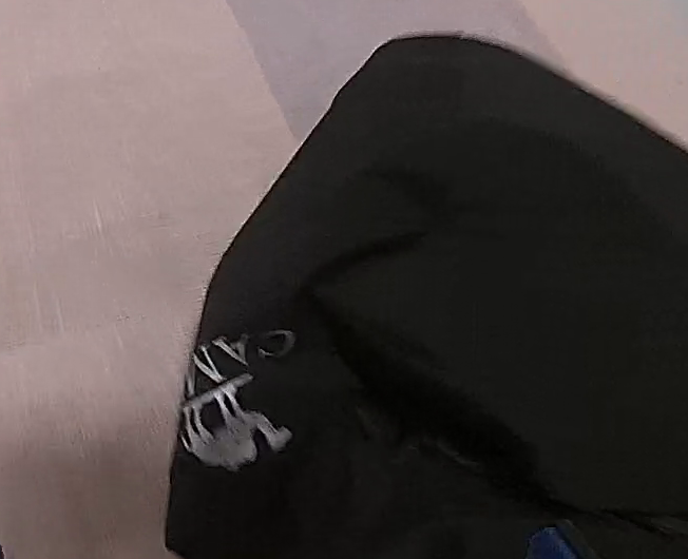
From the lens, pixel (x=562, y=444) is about 135 mm away.
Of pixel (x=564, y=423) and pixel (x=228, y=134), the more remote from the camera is pixel (x=228, y=134).
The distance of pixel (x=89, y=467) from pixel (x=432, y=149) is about 110 mm.
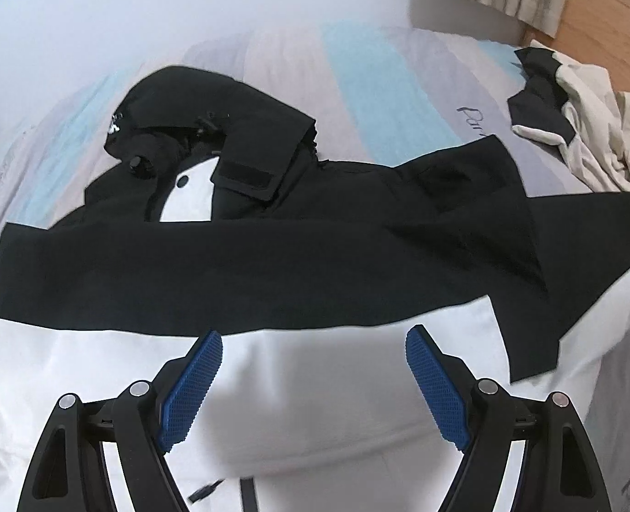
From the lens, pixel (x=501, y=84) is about 397 mm away.
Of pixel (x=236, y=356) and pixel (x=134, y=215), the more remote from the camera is pixel (x=134, y=215).
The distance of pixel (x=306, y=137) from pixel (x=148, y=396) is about 222 mm.
